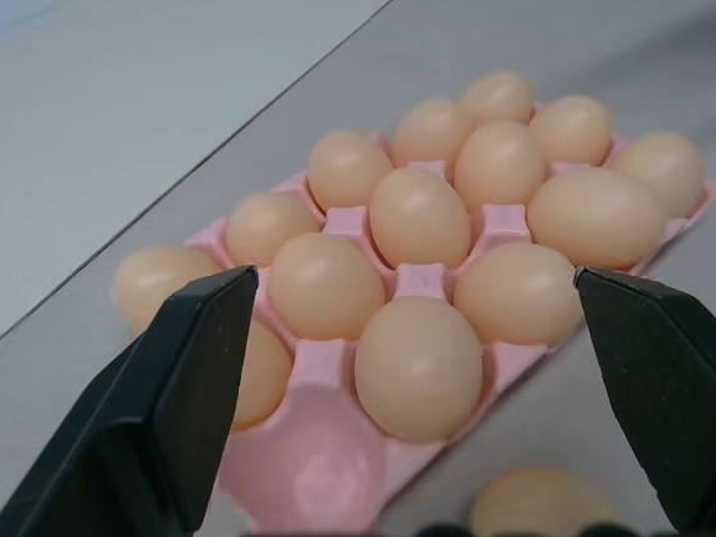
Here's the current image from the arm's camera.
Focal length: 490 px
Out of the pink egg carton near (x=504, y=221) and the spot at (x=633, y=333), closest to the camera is the spot at (x=633, y=333).
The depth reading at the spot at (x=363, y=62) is 37 cm.
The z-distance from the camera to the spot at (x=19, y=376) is 20 cm.
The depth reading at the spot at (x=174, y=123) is 34 cm.
